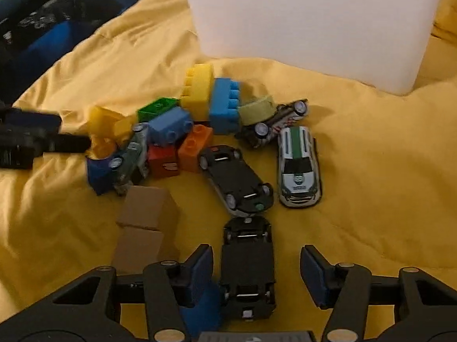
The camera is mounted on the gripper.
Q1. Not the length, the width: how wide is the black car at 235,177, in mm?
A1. 29 millimeters or so.

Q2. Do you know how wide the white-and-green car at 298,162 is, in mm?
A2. roughly 27 millimeters

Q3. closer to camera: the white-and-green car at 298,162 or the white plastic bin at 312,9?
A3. The white-and-green car is nearer.

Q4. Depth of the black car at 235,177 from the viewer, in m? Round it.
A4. Around 0.20 meters.

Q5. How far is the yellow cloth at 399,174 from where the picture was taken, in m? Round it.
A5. I'd say 0.20 meters.

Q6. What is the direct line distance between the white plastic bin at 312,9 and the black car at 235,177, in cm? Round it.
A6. It's about 16 centimeters.

